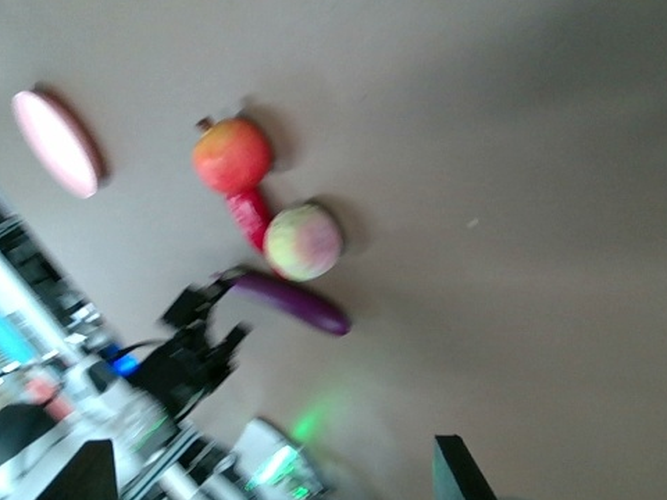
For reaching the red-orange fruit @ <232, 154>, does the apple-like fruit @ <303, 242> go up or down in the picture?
up
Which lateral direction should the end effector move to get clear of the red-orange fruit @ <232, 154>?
right
